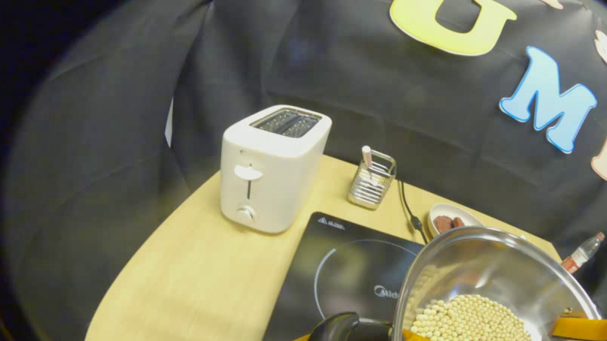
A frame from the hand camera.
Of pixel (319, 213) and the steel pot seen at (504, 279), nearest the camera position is the steel pot seen at (504, 279).
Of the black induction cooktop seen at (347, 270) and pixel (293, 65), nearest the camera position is the black induction cooktop seen at (347, 270).
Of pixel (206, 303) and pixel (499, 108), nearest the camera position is pixel (206, 303).
